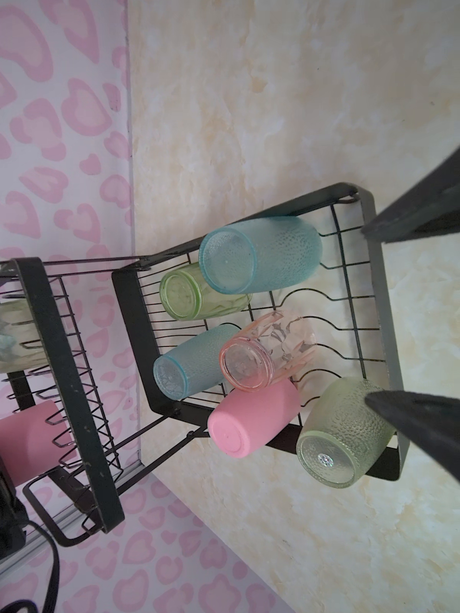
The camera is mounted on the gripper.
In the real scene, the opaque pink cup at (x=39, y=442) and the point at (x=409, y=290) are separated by 15 inches, point to point.
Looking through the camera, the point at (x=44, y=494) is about 23 inches away.
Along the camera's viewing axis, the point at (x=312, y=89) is 11 inches out.
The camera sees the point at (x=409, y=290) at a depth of 11 inches.
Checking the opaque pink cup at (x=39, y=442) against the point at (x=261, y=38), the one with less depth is the opaque pink cup at (x=39, y=442).
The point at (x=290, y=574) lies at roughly 18 inches from the camera.
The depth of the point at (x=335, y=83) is 11 inches.
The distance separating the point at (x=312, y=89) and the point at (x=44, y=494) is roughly 35 inches.
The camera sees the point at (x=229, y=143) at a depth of 14 inches.
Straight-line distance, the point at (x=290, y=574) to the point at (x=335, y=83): 30 inches.
